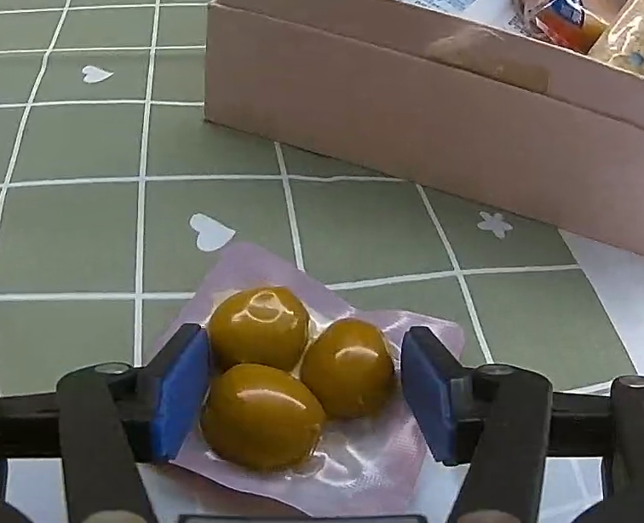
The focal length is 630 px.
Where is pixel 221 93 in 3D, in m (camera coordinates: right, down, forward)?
(-0.037, -0.062, 0.228)

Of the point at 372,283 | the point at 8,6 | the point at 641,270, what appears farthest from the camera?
the point at 8,6

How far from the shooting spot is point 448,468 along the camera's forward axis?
142 millimetres

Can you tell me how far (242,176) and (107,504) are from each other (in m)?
0.17

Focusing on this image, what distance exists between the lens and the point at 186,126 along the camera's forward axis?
0.24m

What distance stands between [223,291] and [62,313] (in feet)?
0.16

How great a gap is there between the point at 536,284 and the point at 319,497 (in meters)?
0.11

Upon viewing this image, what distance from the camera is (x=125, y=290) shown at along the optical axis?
181 millimetres

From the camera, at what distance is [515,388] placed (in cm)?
9.2

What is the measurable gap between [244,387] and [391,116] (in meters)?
0.12

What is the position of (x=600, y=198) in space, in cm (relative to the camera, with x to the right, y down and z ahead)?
(9.9, -2.0, 21.0)

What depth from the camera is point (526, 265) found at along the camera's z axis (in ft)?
0.68

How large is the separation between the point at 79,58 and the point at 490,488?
260 millimetres

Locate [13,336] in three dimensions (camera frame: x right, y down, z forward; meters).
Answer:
(-0.087, 0.023, 0.165)

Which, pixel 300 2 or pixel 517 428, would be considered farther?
pixel 300 2

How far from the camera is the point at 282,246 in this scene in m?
0.20

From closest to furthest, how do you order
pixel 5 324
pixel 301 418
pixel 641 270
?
pixel 301 418
pixel 5 324
pixel 641 270

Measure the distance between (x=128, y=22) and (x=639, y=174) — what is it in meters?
0.24

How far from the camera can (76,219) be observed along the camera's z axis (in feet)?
0.65

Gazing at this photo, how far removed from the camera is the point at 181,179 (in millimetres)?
215

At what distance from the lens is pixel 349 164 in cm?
23.1

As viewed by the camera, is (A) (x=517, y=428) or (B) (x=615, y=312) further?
(B) (x=615, y=312)

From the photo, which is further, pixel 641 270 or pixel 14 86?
pixel 14 86
